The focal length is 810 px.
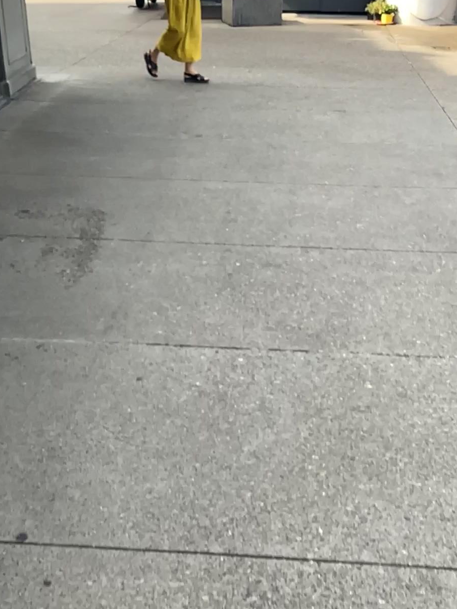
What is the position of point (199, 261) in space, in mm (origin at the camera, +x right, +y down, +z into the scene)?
(-137, -205, 3831)

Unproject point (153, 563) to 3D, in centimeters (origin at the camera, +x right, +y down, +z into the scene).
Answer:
(-19, 64, 200)

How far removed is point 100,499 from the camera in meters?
2.23

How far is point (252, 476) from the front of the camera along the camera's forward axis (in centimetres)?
233

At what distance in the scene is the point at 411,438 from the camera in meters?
2.50

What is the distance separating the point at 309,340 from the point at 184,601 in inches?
55.7

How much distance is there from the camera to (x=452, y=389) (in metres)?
2.78

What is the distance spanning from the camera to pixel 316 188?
4875 millimetres

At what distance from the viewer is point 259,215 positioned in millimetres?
4435

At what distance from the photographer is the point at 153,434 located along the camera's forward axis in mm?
2519

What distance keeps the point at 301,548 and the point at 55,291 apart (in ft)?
6.08

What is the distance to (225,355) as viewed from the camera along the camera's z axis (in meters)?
3.00

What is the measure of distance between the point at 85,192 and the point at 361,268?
6.01 ft

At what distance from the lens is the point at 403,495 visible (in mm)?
2249

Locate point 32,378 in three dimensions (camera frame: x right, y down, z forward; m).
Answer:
(-0.68, 0.26, 2.82)
